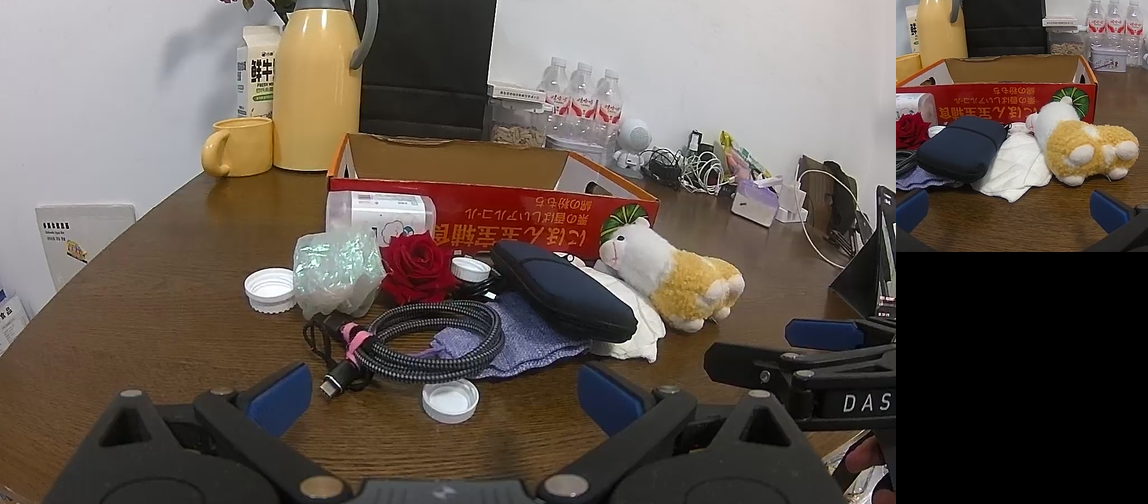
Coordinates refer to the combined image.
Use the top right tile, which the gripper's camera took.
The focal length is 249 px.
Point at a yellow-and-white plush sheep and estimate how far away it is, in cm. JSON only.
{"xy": [1086, 148], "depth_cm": 22.2}
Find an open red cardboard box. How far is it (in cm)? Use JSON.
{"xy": [1009, 99], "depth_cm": 35.4}
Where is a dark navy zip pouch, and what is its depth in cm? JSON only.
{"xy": [961, 152], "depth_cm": 23.7}
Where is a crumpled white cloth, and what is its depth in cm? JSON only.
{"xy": [1016, 171], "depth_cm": 26.1}
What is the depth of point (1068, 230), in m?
0.199
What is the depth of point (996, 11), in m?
0.690
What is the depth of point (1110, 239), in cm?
6.7
